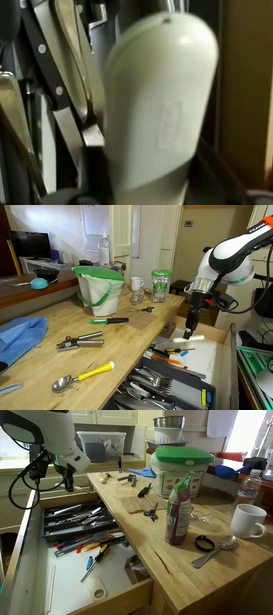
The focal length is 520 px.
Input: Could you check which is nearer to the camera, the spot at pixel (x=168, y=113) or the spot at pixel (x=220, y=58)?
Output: The spot at pixel (x=168, y=113).
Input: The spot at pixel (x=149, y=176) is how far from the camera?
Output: 16.0 cm.
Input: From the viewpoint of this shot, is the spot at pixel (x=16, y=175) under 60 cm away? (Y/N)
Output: Y.
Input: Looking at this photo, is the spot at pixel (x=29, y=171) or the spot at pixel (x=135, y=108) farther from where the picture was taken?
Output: The spot at pixel (x=29, y=171).
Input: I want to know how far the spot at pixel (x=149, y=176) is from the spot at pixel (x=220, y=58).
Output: 38.2 cm.
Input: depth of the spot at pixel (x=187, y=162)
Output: 16.3 cm.
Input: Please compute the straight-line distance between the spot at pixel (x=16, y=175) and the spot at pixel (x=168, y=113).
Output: 31.5 cm.
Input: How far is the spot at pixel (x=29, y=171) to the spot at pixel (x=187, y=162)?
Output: 30.0 cm.
